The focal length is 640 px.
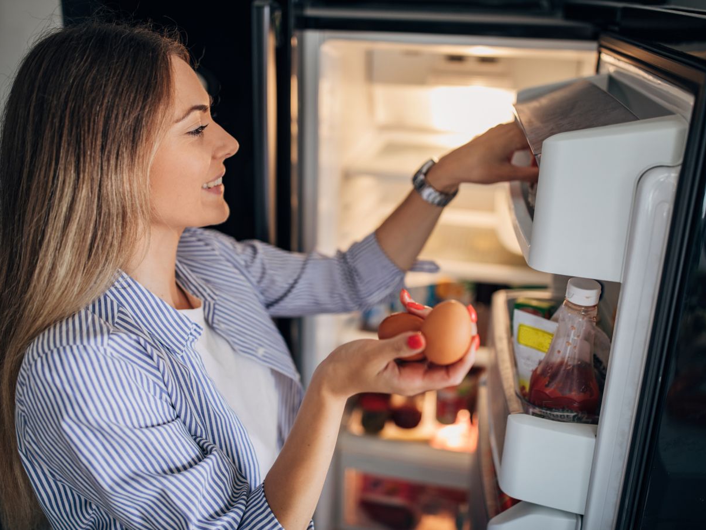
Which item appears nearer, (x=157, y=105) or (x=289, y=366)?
(x=157, y=105)

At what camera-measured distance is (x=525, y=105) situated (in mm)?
1063

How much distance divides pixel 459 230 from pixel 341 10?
1.02 meters

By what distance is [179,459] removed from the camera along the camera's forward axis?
0.82 metres

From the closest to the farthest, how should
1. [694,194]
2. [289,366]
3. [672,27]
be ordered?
[694,194]
[672,27]
[289,366]

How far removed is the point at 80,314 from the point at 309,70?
28.8 inches

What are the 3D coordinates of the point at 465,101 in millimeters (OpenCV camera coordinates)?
(310, -449, 1772)

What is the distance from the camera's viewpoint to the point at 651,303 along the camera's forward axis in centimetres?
74

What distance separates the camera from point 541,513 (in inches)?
35.6

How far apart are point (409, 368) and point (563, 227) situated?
0.25 meters

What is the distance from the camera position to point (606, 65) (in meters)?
1.11

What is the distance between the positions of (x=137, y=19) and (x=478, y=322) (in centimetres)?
129

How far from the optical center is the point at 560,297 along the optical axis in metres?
1.28

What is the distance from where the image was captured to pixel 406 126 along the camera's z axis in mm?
1975

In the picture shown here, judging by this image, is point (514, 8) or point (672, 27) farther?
point (514, 8)

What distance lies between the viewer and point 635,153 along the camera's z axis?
695 millimetres

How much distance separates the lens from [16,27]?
1403mm

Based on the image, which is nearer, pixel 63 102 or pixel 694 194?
pixel 694 194

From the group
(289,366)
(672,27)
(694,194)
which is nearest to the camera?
(694,194)

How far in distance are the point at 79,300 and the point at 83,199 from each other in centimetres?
14

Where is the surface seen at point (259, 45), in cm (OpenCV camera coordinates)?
(-18, -42, 122)

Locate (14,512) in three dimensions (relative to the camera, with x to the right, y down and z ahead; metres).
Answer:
(-0.53, 0.39, 1.01)

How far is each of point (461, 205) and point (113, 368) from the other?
4.75 ft
